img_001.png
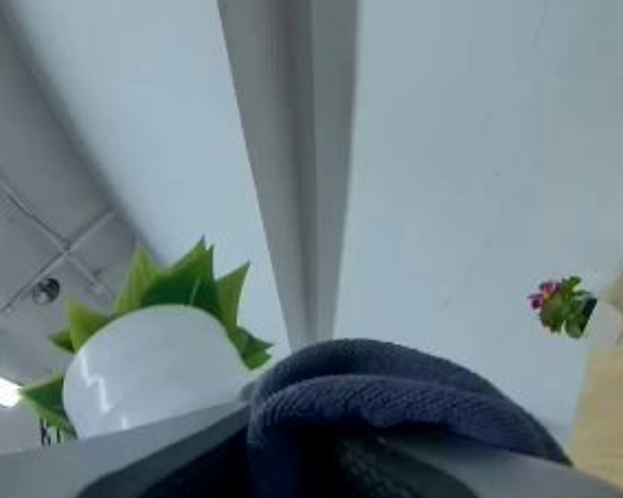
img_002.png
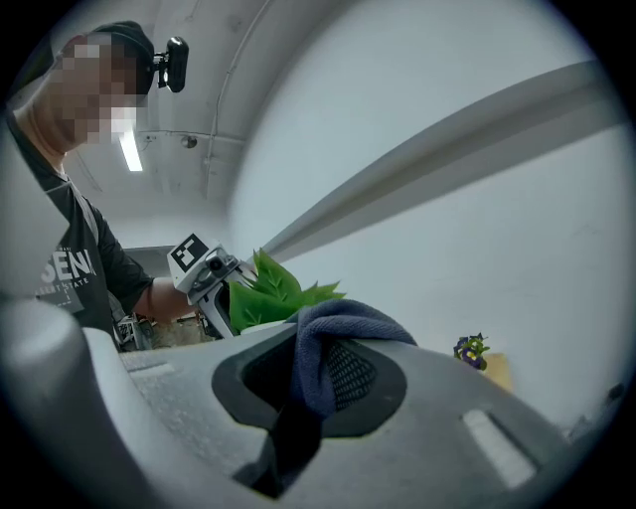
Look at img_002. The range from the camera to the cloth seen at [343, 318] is 0.080 meters.
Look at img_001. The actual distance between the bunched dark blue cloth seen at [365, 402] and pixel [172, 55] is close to 0.717 meters.
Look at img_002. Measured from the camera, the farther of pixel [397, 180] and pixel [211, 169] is pixel [211, 169].
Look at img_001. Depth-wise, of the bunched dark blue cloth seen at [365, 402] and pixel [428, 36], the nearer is the bunched dark blue cloth seen at [365, 402].
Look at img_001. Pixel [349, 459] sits 0.081 meters from the camera.
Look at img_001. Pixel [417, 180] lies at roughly 0.661 meters from the camera.
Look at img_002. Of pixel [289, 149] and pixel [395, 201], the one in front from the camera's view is pixel [395, 201].
